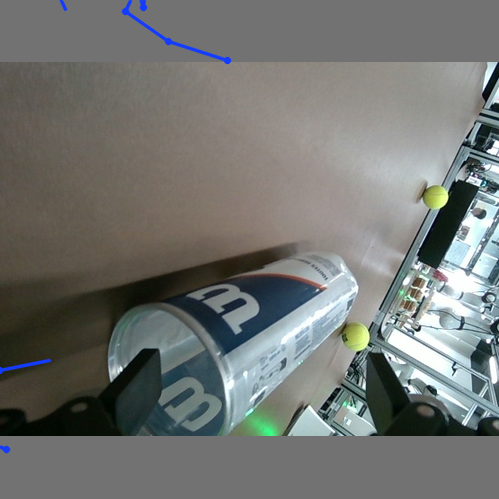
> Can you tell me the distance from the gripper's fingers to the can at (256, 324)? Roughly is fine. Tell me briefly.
Close to 2 cm.
